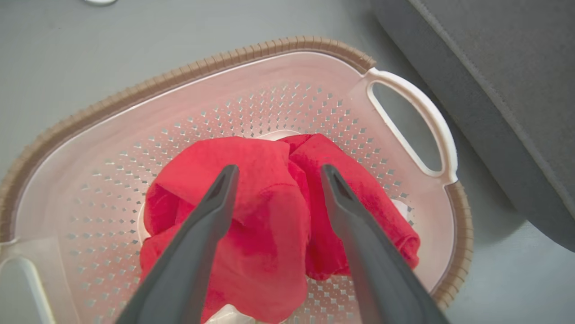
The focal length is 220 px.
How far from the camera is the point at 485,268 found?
12.38 inches

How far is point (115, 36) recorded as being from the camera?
33.6cm

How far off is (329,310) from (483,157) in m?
0.31

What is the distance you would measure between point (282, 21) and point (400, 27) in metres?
0.20

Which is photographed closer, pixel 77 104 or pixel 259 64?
pixel 259 64

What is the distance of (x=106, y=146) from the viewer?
0.17 meters

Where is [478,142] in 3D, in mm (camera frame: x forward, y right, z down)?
(306, 274, -18)

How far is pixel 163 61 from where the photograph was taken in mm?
337

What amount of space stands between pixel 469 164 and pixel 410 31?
9.33 inches

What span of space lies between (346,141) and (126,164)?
22.5cm

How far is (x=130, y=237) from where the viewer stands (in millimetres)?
228

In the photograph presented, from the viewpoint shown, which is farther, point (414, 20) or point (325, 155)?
point (414, 20)

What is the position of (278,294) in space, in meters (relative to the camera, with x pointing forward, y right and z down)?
(0.138, -0.005, 0.088)

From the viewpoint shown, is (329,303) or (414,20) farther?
(414,20)

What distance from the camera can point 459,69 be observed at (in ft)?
0.91

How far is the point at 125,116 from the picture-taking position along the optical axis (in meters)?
0.16

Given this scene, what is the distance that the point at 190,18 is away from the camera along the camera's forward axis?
14.51 inches
